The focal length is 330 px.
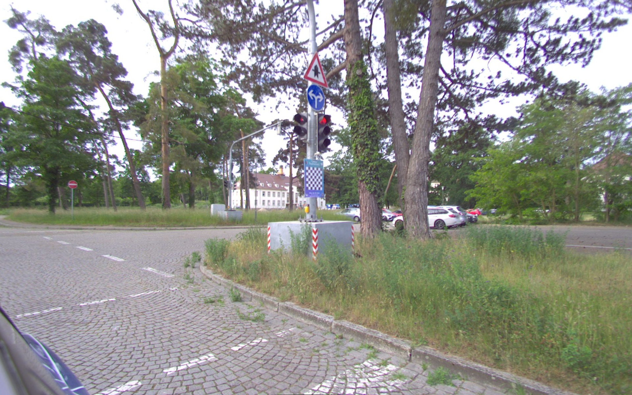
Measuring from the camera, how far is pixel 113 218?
2438 cm

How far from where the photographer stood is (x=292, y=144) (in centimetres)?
4104

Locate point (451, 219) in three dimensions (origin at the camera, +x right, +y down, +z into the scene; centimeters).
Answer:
(900, 145, 2112)

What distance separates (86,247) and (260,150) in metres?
53.5

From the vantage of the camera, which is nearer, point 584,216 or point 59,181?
point 584,216

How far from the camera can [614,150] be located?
22.3 m

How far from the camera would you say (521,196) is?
28.0 m

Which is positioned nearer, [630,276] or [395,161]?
[630,276]

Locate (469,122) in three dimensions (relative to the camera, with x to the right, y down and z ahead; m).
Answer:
(6.42, -2.92, 13.33)

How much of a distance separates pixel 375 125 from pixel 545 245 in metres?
5.22

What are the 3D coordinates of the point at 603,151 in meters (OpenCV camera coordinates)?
(20.68, -3.10, 23.19)

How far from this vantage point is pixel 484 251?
7404mm

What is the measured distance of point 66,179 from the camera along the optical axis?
94.6 ft

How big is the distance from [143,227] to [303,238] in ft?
69.0

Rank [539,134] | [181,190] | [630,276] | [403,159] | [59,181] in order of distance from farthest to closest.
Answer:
1. [181,190]
2. [59,181]
3. [539,134]
4. [403,159]
5. [630,276]

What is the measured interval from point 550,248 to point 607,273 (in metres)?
1.74

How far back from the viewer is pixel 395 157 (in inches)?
415

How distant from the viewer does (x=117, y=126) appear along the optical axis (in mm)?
30645

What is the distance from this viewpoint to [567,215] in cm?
2602

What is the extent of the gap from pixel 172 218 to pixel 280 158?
64.2 ft

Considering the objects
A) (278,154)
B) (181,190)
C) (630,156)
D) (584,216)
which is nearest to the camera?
(630,156)

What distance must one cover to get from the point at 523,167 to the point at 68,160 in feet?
119

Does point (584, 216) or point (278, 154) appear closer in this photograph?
point (584, 216)
